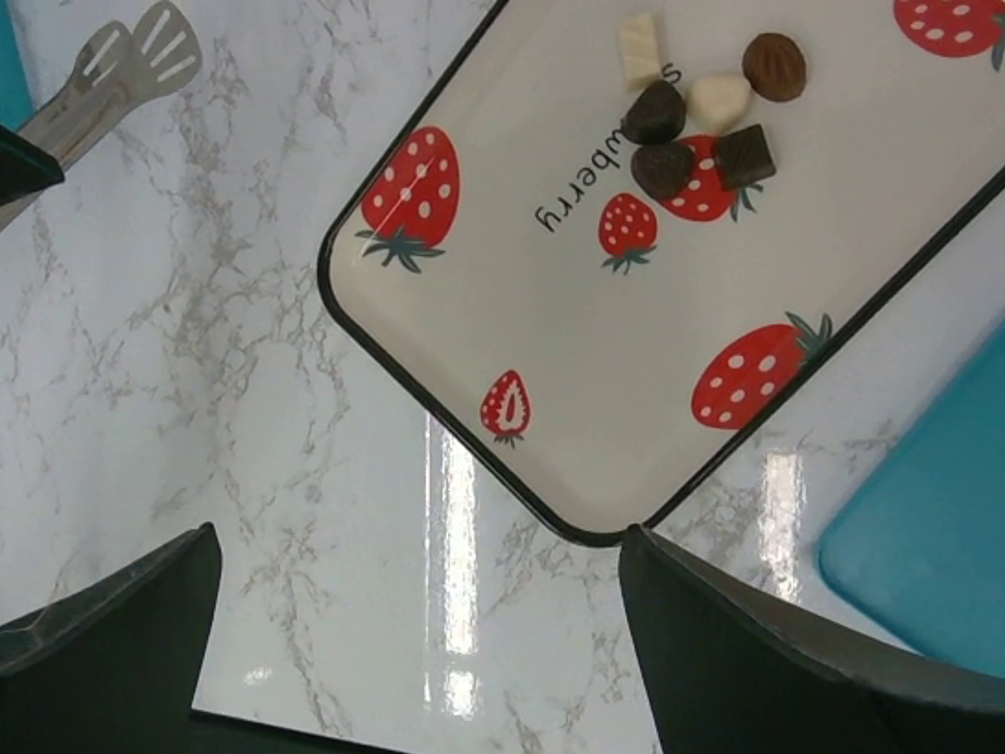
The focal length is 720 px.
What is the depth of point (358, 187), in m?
0.462
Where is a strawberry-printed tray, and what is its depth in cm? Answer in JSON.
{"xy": [598, 332], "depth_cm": 41.1}
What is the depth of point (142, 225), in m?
0.525
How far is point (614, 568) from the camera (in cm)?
41.8
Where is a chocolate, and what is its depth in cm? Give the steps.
Position in the image: (773, 59)
Edge pixels: (742, 67), (806, 67)
Size in pixels = 806 - 742 = 64 px
Real size ≈ 3.0 cm
Depth = focal length · real size / size in pixels = 720 · 3.0 / 64 = 33.8 cm
